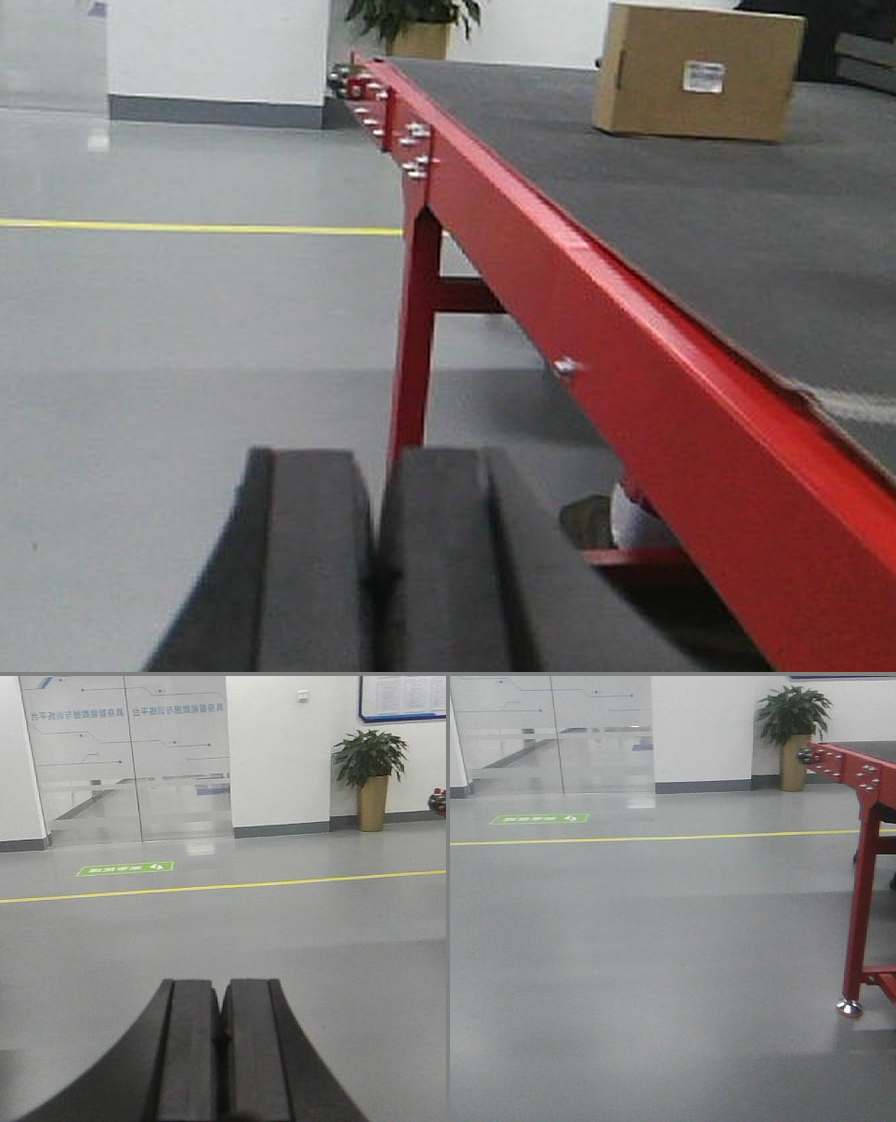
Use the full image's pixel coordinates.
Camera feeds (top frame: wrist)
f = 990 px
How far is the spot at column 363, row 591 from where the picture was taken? 9.6cm.
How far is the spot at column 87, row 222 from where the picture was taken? 291.6cm.
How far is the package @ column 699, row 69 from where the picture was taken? 102.4cm.
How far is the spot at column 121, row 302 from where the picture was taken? 240.2cm.
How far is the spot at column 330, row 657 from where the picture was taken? 8.7cm.
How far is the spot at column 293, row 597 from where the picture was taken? 9.3cm.
